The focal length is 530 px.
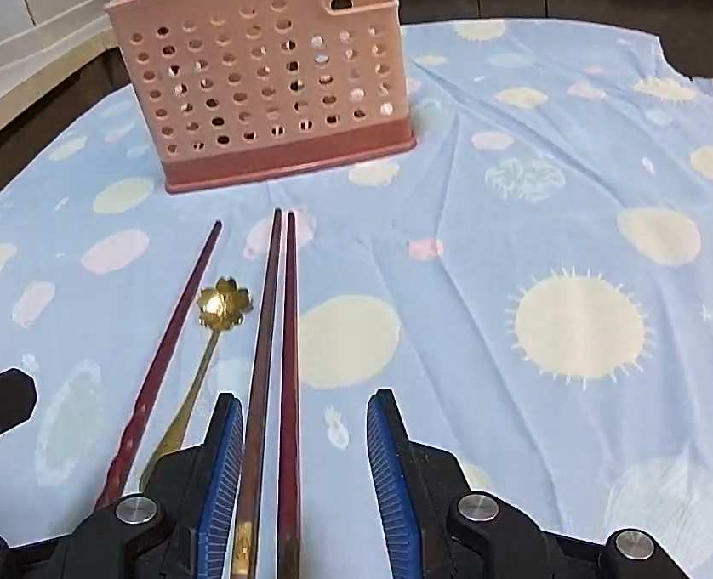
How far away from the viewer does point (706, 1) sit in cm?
70.0

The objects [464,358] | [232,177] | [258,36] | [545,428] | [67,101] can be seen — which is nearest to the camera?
[545,428]

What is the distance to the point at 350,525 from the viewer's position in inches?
6.60

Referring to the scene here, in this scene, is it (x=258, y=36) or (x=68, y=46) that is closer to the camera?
(x=258, y=36)

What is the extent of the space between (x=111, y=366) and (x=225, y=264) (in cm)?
8.6

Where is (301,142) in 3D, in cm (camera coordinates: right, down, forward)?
(-3.6, -9.9, 34.5)

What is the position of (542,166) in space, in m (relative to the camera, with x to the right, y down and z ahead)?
(0.120, -0.078, 0.317)

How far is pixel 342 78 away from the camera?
1.051 ft

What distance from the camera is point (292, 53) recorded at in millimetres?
303

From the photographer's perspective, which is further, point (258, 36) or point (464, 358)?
point (258, 36)

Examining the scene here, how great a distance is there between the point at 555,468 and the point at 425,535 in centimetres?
11.6

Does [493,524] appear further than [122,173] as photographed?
No

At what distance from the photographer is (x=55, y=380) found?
9.29 inches

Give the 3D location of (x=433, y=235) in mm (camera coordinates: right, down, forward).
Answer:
(41, -28, 280)

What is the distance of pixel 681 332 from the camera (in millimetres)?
206

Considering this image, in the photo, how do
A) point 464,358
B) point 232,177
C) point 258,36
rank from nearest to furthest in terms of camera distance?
point 464,358 → point 258,36 → point 232,177

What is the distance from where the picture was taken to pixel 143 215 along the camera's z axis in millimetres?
343

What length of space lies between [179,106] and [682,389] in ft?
1.078

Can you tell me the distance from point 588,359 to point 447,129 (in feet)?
0.727

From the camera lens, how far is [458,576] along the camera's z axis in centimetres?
6.9

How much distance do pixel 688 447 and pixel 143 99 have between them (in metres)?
0.360

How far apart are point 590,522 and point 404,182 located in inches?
9.01

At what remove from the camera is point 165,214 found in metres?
0.341
